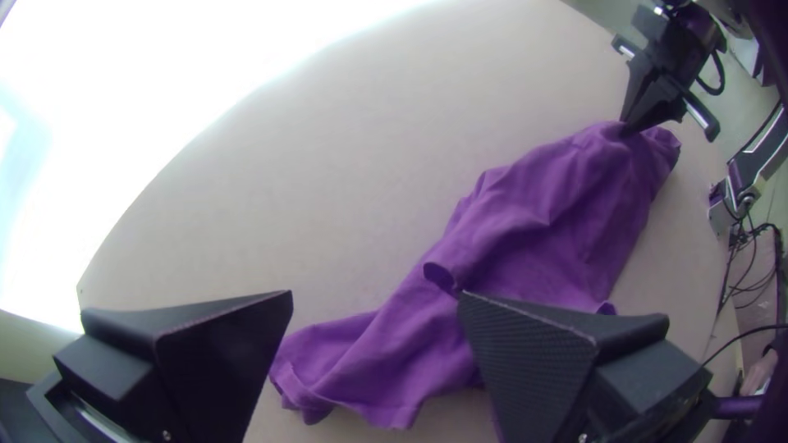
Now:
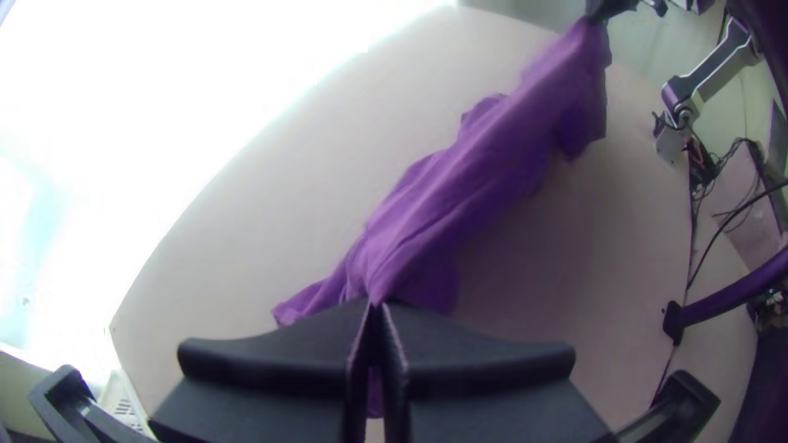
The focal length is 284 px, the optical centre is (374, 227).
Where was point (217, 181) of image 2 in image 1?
[213, 133]
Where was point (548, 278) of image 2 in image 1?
hidden
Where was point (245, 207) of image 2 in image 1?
[240, 176]
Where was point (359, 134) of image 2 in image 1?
[408, 108]
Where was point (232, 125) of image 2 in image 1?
[245, 63]
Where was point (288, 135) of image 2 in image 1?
[312, 88]
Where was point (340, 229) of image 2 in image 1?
[365, 237]
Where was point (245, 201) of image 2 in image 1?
[243, 167]
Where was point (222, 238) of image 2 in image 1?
[206, 212]
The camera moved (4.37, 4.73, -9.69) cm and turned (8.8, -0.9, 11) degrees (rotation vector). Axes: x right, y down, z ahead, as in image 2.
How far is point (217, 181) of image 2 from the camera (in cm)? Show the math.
In image 1: (213, 133)
Lens distortion: too large to triangulate
Depth by eye ~ 44.7 cm
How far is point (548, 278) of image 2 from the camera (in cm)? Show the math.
In image 1: hidden, so can't triangulate
Depth by eye ~ 27.3 cm
